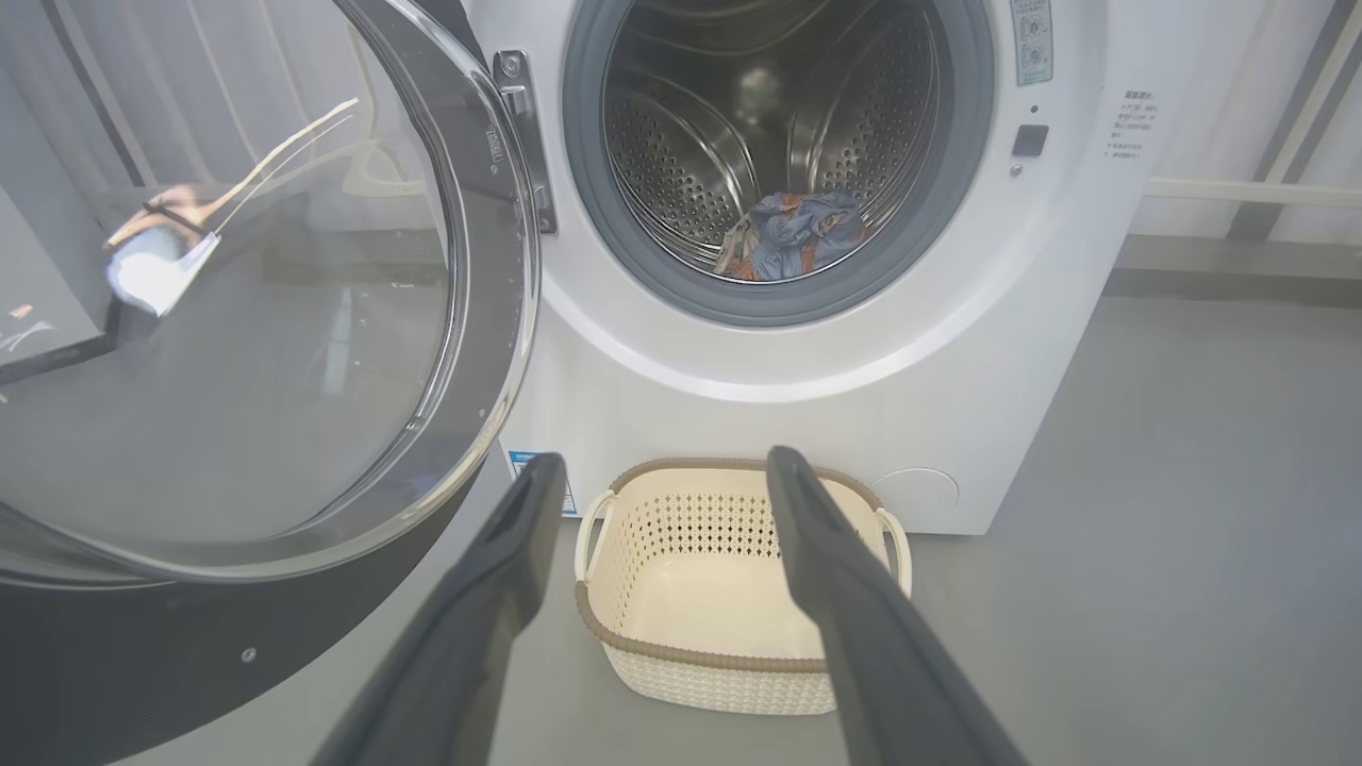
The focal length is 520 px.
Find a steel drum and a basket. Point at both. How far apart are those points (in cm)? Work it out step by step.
Steel drum: pixel (681, 137), depth ~ 68.4 cm
Basket: pixel (693, 520), depth ~ 59.2 cm
Offset across the image ~ 47.7 cm
Depth offset = 68.4 - 59.2 = 9.2 cm
Total distance = sqrt(offset across the image**2 + depth offset**2) = sqrt(47.7**2 + 9.2**2) = 48.6 cm
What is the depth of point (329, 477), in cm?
27.8
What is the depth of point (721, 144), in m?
0.70
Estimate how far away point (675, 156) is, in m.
0.69
